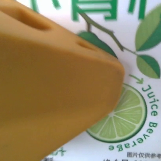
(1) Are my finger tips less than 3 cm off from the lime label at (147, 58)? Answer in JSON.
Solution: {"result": false}
